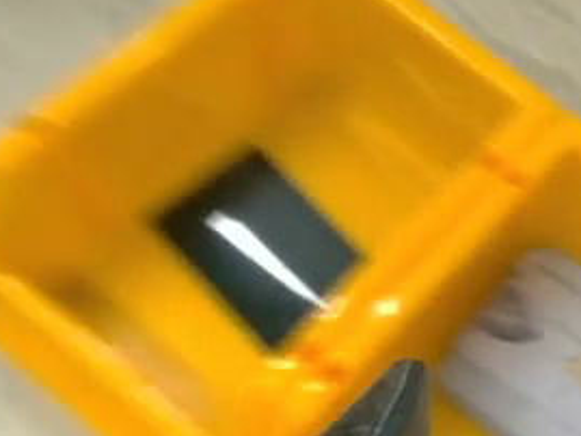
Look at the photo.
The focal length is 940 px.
- What's the range from the camera to the spot at (446, 214)?
- 29.7 centimetres.
- i need the depth for the spot at (370, 294)
- 28.7 centimetres.
- Does the spot at (52, 273) lie beyond 60 centimetres of the camera?
- No.
